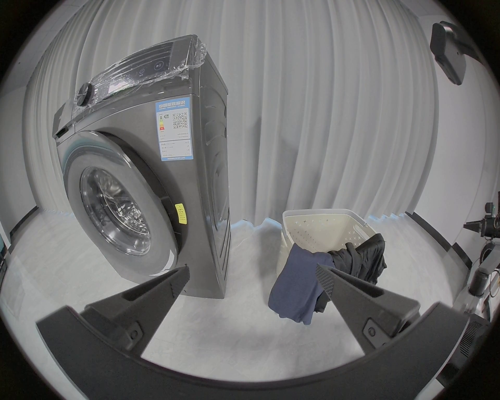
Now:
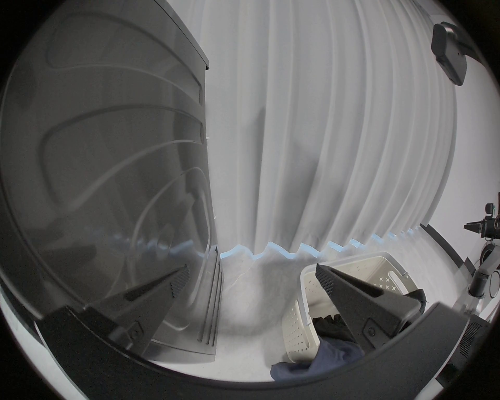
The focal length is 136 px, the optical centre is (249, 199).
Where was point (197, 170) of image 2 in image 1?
[224, 152]
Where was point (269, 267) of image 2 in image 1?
[266, 234]
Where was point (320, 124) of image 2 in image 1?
[298, 126]
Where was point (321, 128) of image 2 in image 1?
[299, 129]
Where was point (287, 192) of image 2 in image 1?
[278, 175]
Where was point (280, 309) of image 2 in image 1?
[275, 262]
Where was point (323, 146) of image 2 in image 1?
[300, 141]
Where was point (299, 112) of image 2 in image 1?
[285, 119]
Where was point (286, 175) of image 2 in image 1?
[277, 163]
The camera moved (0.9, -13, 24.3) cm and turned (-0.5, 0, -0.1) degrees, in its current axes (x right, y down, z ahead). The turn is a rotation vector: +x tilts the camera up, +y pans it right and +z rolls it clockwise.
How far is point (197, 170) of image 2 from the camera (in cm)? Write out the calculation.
Match in image 1: (224, 152)
Lens distortion: small
With the camera's turn undone = (224, 152) rotated by (0.5, 0, 0.1) degrees = (224, 151)
Parallax in x = 224 - 197 = 27 px
Pixels from centre = 224 - 249 = -25 px
Depth = (focal length × move right - pixels from centre × move ahead) / parallax = (136 × 0.9 - (-25) × 24.3) / 27 = (122.4 - (-607.5)) / 27 = 729.9 / 27 = 27.0 cm
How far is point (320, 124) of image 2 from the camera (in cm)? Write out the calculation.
Match in image 1: (298, 126)
Lens distortion: too large to triangulate
Depth by eye ≈ 43.1 cm
